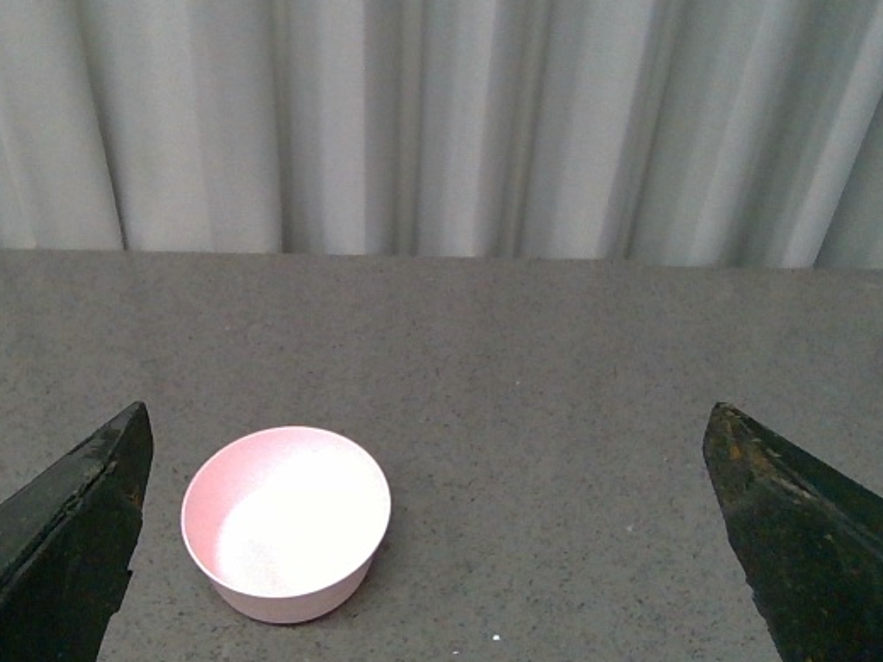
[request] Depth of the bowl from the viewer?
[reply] 438 mm.
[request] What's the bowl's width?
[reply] 123 mm.
